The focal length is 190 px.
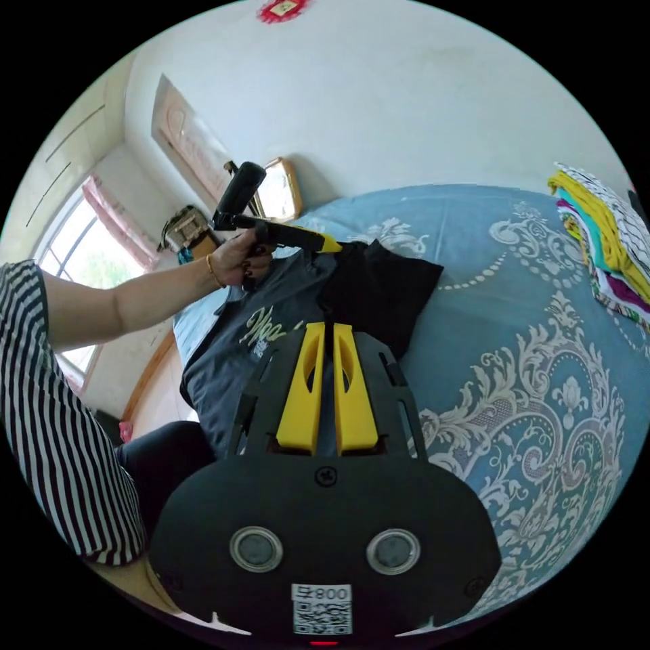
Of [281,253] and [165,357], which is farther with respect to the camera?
[165,357]

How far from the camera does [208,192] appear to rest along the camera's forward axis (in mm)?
1524

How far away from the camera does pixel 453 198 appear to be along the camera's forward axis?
410 mm

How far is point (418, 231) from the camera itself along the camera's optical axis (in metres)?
0.40

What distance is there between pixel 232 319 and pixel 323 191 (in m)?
0.77

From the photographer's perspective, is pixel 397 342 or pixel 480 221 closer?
pixel 397 342

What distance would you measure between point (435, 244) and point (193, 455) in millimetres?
680

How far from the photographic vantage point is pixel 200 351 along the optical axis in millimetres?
521

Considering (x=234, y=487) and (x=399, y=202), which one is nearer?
(x=234, y=487)

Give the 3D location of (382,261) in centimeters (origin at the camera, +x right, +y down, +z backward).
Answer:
(11.2, -13.4, -35.1)

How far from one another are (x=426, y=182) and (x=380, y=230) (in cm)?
34.9

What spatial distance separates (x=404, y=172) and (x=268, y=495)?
2.897ft

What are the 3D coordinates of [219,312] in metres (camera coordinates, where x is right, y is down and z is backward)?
(-0.374, -0.058, -0.599)

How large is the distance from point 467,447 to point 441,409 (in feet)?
0.18

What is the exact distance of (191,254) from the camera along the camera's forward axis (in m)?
1.87

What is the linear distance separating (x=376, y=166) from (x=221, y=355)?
887 millimetres

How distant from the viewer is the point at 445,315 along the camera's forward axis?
252mm

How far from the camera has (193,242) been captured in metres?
1.81

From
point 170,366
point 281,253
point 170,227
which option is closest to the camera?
point 281,253

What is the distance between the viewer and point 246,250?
263 millimetres

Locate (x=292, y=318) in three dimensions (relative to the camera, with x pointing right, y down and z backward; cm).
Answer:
(-7.1, -2.2, -39.2)

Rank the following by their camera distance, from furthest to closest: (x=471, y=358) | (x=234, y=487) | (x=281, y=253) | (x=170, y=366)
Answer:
(x=170, y=366)
(x=281, y=253)
(x=471, y=358)
(x=234, y=487)

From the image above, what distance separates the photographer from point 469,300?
244mm
